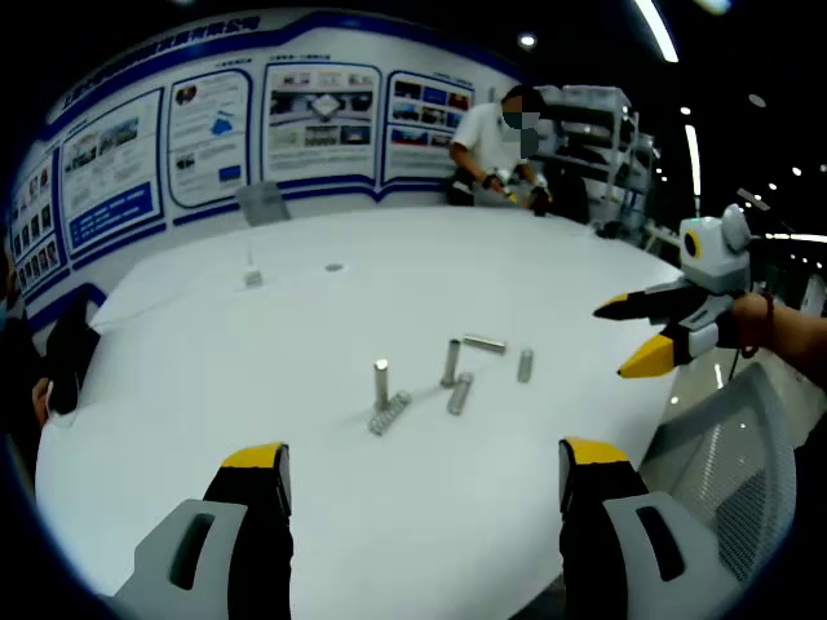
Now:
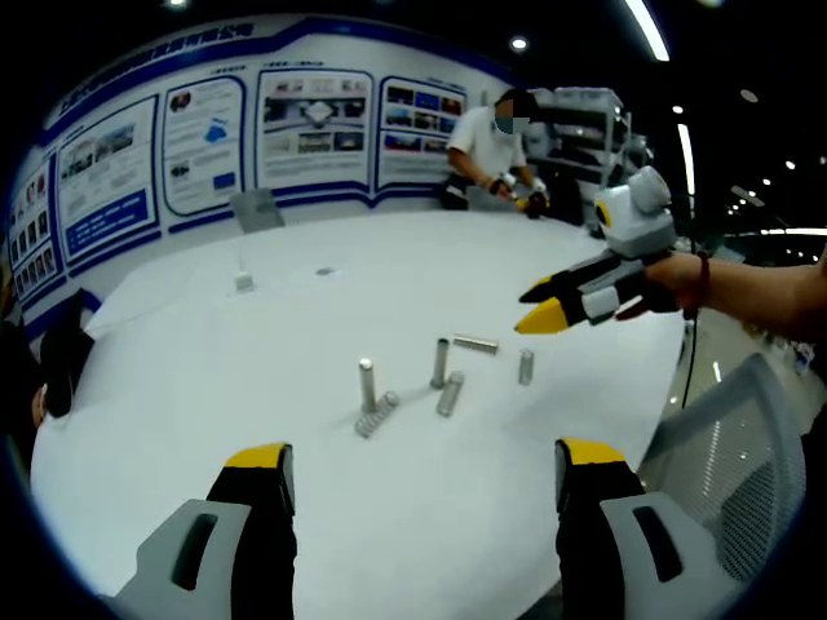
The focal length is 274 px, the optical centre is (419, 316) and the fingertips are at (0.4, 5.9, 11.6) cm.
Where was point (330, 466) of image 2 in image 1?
[342, 464]
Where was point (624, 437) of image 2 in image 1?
[626, 436]
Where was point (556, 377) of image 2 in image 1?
[560, 377]
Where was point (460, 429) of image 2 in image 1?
[469, 427]
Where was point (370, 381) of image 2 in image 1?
[383, 380]
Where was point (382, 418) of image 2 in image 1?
[394, 416]
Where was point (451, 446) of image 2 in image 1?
[460, 444]
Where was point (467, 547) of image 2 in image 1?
[473, 542]
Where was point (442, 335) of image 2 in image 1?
[453, 336]
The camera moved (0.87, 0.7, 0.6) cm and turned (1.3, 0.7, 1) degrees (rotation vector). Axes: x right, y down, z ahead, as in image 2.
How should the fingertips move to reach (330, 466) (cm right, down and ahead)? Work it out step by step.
Match in image 1: (342, 464)
Lens distortion: too large to triangulate
Depth by eye ≈ 19.5 cm
Right of the camera ≈ -7.5 cm
Down from the camera ≈ 12.6 cm
Offset = (right, down, depth) - fingertips = (-7.5, 12.6, 19.5) - (0.4, 5.9, 11.6) = (-7.9, 6.7, 7.9) cm
If I closed now, would that point be between the fingertips? no
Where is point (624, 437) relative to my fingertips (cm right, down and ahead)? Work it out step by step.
Match in image 1: (626, 436)
Lens distortion: too large to triangulate
Depth by eye ≈ 21.5 cm
Right of the camera ≈ 22.4 cm
Down from the camera ≈ 13.2 cm
Offset = (right, down, depth) - fingertips = (22.4, 13.2, 21.5) - (0.4, 5.9, 11.6) = (22.0, 7.3, 9.9) cm
If I closed now, would that point be between the fingertips? no
